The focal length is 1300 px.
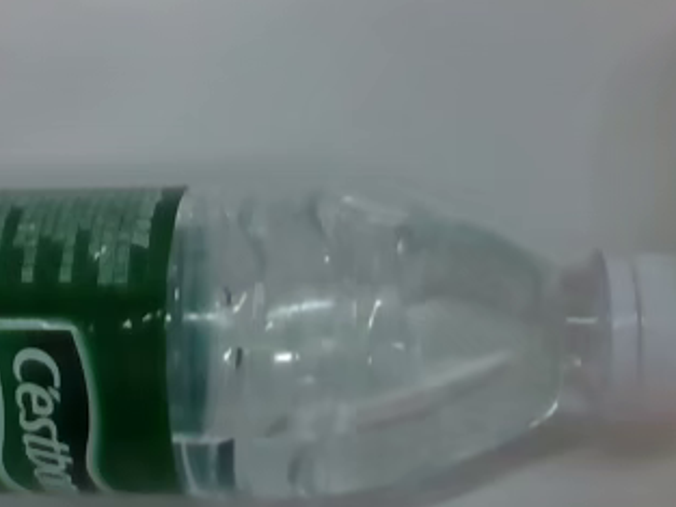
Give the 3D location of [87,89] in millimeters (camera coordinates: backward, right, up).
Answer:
(-320, -61, 40)

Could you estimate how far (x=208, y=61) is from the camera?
0.32m

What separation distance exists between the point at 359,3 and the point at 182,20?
4.4cm

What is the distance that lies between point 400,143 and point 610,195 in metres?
0.05

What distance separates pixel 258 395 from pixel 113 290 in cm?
3.1

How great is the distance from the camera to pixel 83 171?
1.011ft

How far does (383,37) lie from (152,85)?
2.25 inches

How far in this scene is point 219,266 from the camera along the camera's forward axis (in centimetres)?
23.2

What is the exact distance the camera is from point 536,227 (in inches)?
11.56

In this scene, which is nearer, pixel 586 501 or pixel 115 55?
pixel 586 501

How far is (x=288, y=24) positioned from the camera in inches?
12.86

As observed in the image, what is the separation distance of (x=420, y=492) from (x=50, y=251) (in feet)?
0.30

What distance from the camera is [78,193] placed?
0.812ft

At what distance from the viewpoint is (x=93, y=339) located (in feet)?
0.73

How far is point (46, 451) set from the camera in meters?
0.23

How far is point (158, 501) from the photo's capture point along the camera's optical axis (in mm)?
266

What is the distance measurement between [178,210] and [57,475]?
53 millimetres

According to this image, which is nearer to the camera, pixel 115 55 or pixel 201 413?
pixel 201 413

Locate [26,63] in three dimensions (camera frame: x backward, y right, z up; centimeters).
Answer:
(-32.5, -7.6, 4.7)

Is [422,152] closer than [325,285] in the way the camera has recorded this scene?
No

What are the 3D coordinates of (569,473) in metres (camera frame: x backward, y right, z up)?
(-0.264, 0.047, -0.045)
